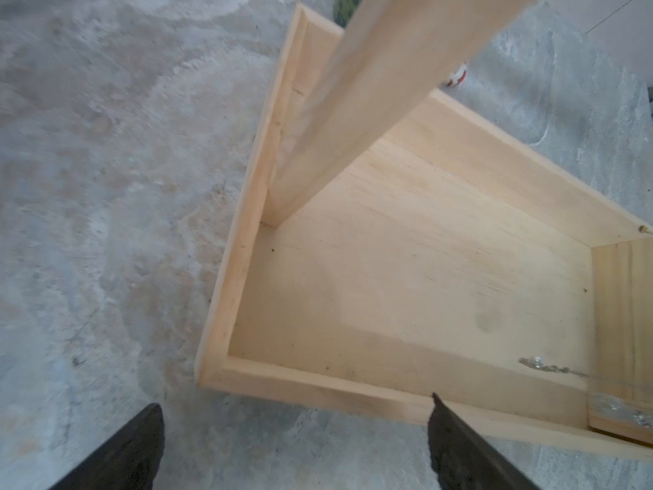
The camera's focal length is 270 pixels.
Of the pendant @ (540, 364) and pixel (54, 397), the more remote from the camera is the pendant @ (540, 364).
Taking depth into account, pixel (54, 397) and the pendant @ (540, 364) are 281 mm apart.
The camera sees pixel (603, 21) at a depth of 370 mm.
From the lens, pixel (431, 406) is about 126 mm away.
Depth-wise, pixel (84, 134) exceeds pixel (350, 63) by 47 mm.
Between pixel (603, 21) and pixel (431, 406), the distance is 470 mm.
